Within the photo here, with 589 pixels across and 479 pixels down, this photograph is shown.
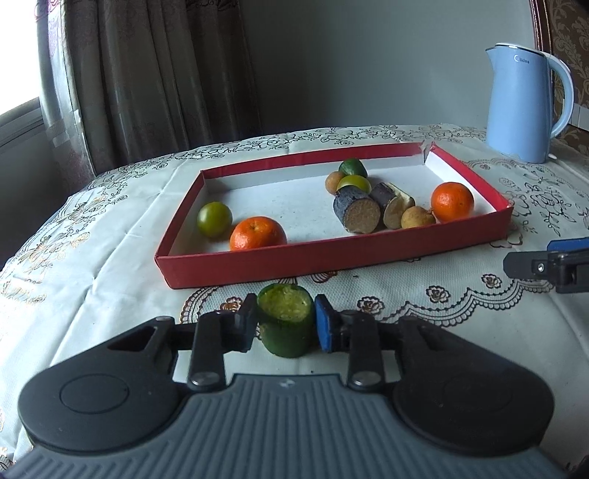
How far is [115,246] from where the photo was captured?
0.273m

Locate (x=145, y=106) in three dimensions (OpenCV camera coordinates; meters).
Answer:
(-0.416, -0.373, 0.668)

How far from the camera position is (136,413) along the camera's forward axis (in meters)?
0.043

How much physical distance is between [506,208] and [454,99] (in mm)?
905

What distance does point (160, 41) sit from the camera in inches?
25.04

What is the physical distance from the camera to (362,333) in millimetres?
84

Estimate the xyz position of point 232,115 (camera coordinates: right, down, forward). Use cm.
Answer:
(-23.6, -51.5, 111.2)

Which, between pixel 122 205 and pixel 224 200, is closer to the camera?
pixel 224 200

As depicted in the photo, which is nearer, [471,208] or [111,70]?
[471,208]

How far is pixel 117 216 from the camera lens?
34.0cm

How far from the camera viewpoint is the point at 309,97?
1087 millimetres

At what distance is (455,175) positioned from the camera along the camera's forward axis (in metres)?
0.284

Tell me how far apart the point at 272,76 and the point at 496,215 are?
116.8 cm

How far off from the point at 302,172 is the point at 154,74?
2.183ft

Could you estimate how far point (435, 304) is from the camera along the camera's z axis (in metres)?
0.165

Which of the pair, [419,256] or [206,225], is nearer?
[419,256]

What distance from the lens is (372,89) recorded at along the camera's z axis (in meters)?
0.953

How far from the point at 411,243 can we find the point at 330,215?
3.86 inches

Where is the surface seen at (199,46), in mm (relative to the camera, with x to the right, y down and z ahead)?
(-353, -754, 887)

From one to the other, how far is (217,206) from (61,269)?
0.217 meters

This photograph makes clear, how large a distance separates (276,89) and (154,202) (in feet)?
3.241

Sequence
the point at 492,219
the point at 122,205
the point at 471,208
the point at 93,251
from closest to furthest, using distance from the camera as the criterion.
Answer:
the point at 492,219, the point at 471,208, the point at 93,251, the point at 122,205

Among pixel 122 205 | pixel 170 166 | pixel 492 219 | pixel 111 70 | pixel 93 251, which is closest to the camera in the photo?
pixel 492 219
